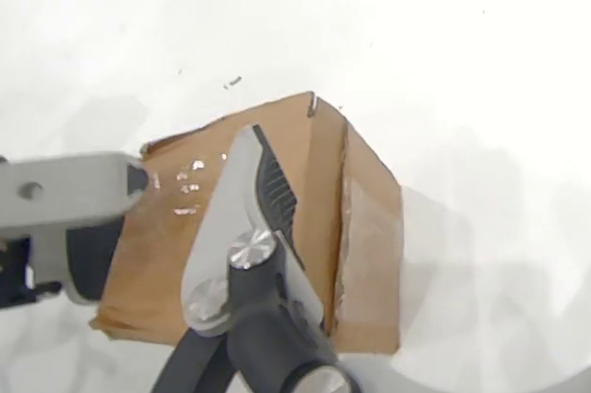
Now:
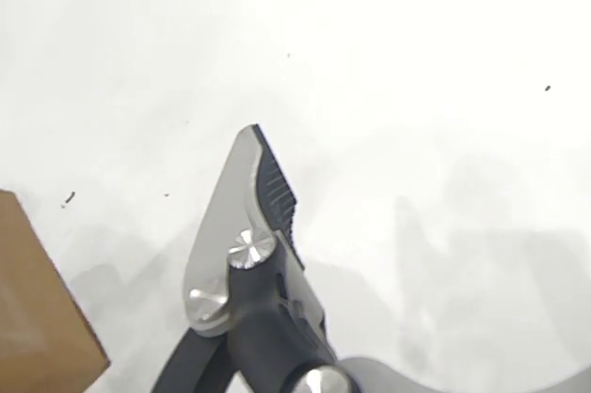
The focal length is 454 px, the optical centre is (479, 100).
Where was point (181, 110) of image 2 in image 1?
[365, 30]
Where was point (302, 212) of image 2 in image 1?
[482, 162]
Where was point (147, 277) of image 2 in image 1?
hidden
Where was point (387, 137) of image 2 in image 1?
[580, 116]
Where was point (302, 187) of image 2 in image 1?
[485, 138]
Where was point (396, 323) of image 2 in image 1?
[569, 297]
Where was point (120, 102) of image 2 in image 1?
[302, 6]
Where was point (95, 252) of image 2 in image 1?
hidden
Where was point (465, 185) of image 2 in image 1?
out of view
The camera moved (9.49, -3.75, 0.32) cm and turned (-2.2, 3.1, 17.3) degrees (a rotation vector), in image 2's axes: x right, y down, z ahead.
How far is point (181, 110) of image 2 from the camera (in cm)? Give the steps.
In image 1: (365, 30)
Lens distortion: too large to triangulate
Estimated depth ≈ 29.1 cm
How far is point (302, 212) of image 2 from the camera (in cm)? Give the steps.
In image 1: (482, 162)
Lens distortion: small
Without the rotation = (482, 162) rotated by (2.2, -3.1, -17.3) degrees = (473, 145)
Disparity in x = 473 − 302 = 171 px
Pixels from centre = 473 − 479 = -6 px
Depth = (focal length × move right − pixels from centre × move ahead) ÷ disparity = (454 × 9.49 − (-6) × 0.32) ÷ 171 = (4308.46 − (-1.92)) ÷ 171 = 4310.38 ÷ 171 = 25.2 cm
